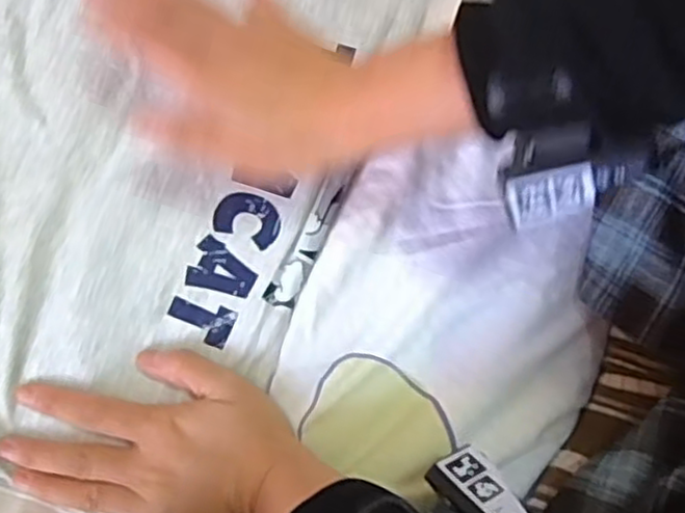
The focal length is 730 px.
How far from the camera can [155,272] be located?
1.337 feet

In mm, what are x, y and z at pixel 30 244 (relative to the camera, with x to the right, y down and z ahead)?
(-174, -7, 403)

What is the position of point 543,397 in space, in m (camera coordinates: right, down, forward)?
(0.112, 0.078, 0.417)

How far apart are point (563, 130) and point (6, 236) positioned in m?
0.30

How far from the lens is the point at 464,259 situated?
420mm

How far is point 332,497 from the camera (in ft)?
1.18

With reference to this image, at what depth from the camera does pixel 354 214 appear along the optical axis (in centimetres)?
42.2

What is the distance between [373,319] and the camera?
1.391 ft

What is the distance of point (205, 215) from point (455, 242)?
14.5 cm

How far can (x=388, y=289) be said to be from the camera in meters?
0.42

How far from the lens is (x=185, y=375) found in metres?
0.41

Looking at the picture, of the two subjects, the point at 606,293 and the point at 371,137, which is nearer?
the point at 371,137

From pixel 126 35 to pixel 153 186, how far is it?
0.09 meters

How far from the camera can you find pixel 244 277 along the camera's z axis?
41.3 centimetres

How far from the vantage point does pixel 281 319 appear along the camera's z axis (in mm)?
419

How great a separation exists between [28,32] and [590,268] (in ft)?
1.17

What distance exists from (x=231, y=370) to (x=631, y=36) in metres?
0.27

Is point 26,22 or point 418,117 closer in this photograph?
point 418,117

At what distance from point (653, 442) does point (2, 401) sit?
1.129 ft

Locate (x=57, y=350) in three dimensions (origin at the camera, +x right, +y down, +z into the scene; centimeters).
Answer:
(-15.7, 5.1, 40.2)

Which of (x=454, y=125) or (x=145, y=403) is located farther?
(x=145, y=403)
